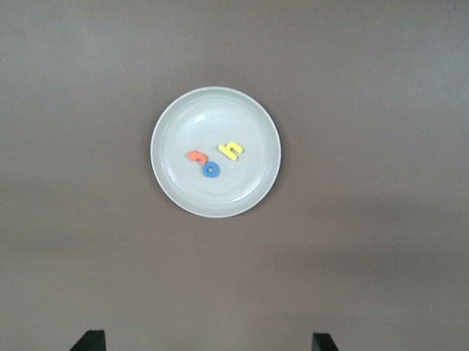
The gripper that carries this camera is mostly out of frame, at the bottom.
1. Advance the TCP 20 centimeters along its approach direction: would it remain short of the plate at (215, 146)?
Yep
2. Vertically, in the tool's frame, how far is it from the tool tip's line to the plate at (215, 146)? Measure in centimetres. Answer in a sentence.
I'd say 11.9 centimeters up.
